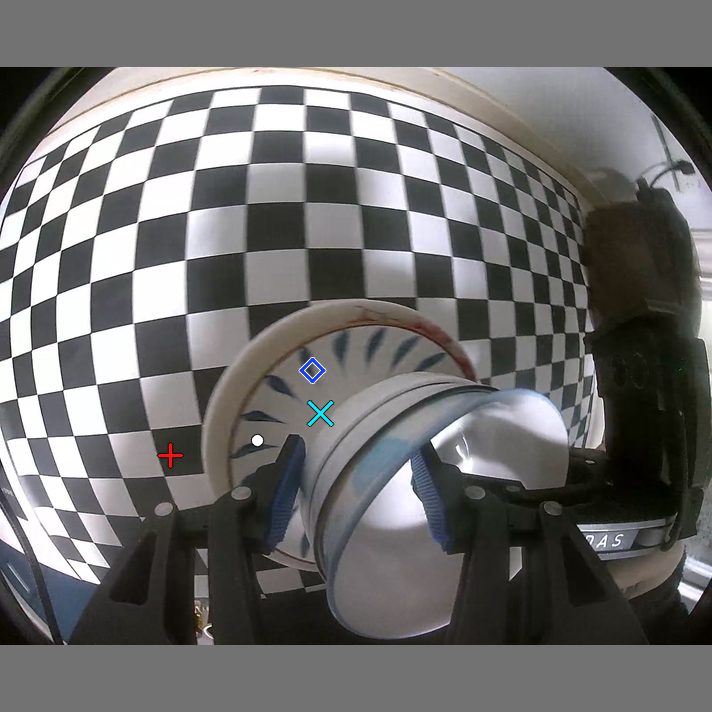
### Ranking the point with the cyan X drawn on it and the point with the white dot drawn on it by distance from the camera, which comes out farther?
The point with the cyan X drawn on it.

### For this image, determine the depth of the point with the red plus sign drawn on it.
162 millimetres.

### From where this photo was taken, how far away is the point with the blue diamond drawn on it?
159 millimetres.

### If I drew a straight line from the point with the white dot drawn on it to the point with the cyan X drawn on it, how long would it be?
44 millimetres.

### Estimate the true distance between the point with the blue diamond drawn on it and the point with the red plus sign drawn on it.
130 millimetres.

